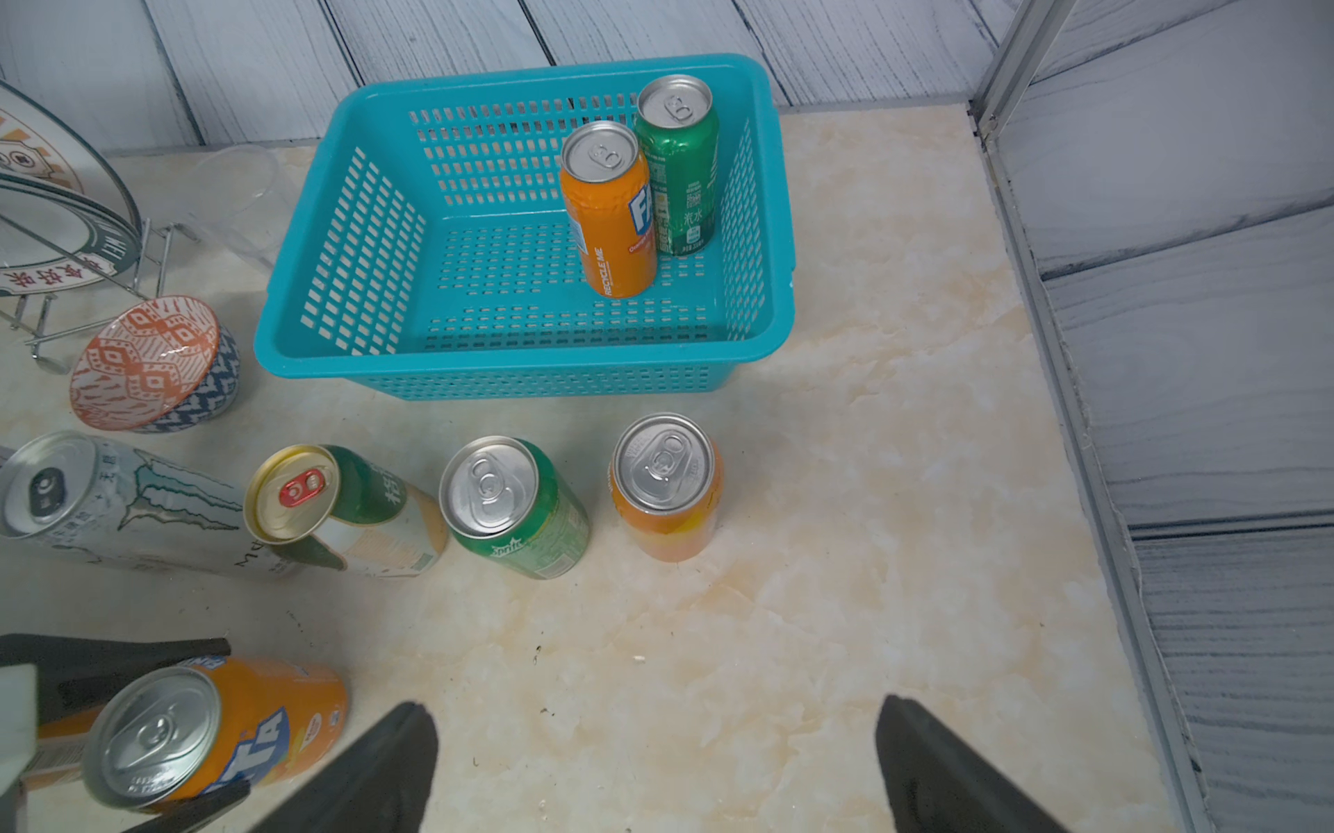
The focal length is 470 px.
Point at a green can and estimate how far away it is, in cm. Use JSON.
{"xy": [678, 119], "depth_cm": 32.8}
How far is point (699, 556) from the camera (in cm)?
33.7
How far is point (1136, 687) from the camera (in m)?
0.294
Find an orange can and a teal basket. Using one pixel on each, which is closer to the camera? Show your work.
Orange can: at (604, 169), depth: about 31.5 cm
Teal basket: at (433, 296), depth: about 43.2 cm
Compare the depths: 31.5 < 43.2
Closer to the camera: orange can
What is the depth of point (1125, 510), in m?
0.354
